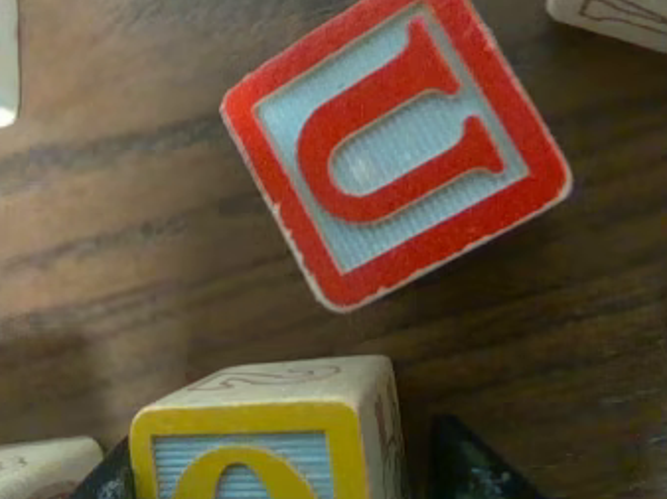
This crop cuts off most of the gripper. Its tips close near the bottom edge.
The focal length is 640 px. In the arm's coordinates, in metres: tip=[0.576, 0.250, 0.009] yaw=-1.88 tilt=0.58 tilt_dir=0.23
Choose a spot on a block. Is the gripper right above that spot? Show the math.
Block: pixel (403, 154)
Going straight down, the gripper lands at: (274, 484)
Offset right in the picture ≈ 0.022 m
Offset up in the picture ≈ 0.044 m
Picture right, in the arm's axes = (cos(yaw), sin(yaw)) = (cos(-1.88), sin(-1.88)) = (-0.304, -0.953)
Picture up, in the arm's axes = (-sin(yaw), cos(yaw)) = (0.953, -0.304)
Move = offset right * picture right + offset up * picture up = 0.022 * (-0.304, -0.953) + 0.044 * (0.953, -0.304) = (0.035, -0.034) m
New position = tip + move = (0.576, 0.250) + (0.035, -0.034) = (0.611, 0.216) m
Distance to move = sqrt(0.035^2 + (-0.034)^2) = 0.049 m
Lined up (within 0.02 m)? 0.049 >= 0.02, so no
